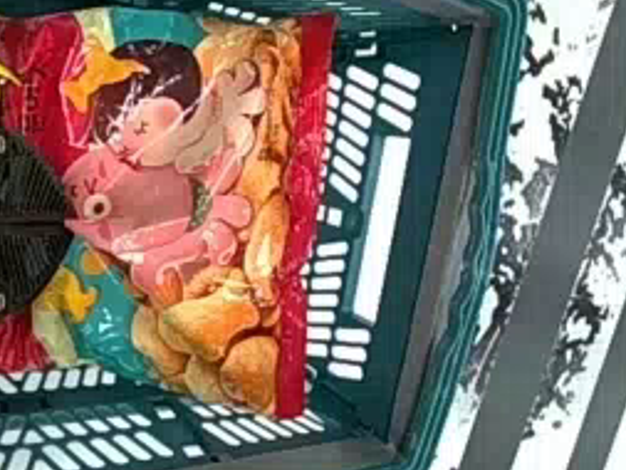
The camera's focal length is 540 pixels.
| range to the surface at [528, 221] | 186.7 centimeters |
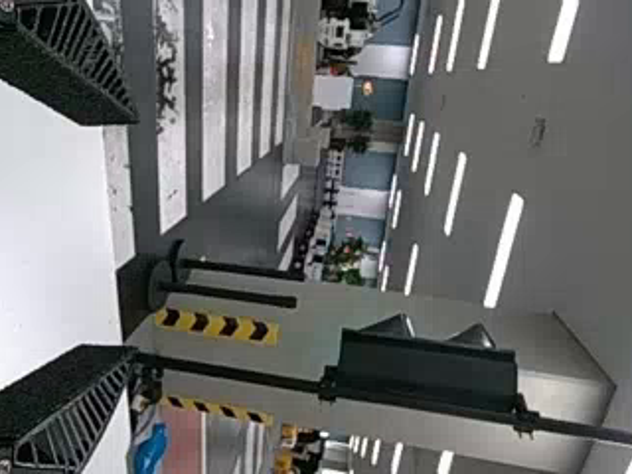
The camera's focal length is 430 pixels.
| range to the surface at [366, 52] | 1442.2 centimeters |
